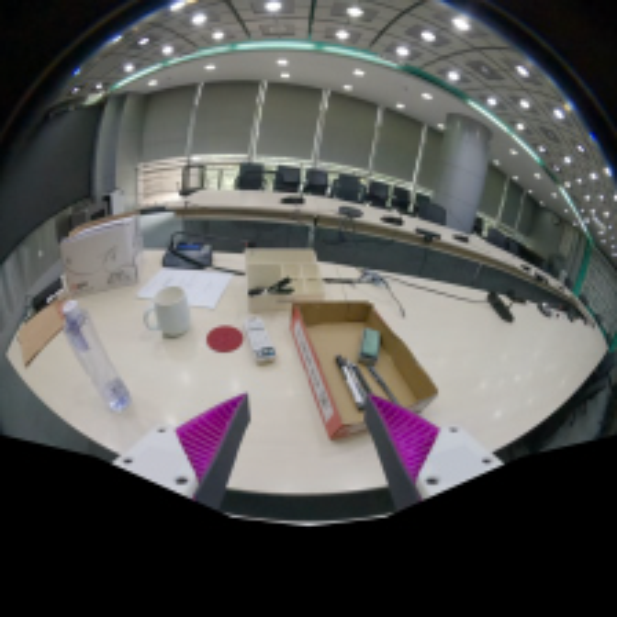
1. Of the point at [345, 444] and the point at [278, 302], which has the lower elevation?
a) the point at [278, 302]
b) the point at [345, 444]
b) the point at [345, 444]
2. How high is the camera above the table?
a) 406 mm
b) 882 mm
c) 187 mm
a) 406 mm
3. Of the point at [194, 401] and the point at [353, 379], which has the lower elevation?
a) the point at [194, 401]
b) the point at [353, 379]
a) the point at [194, 401]
